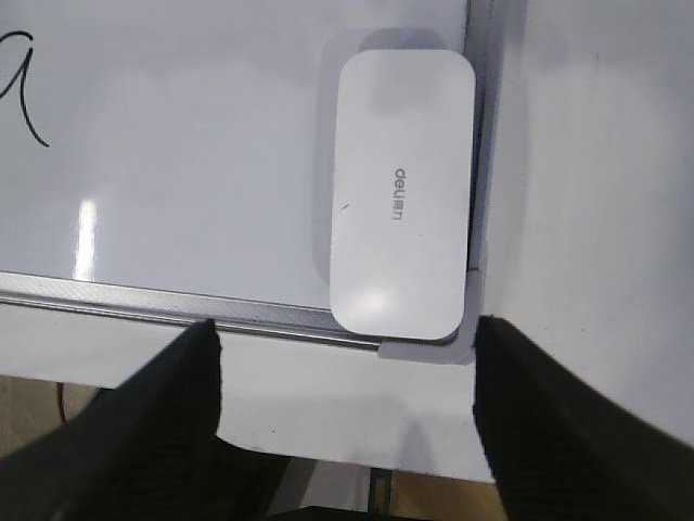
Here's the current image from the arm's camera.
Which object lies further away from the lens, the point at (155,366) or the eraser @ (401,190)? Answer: the eraser @ (401,190)
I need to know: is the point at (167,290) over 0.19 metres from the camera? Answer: yes
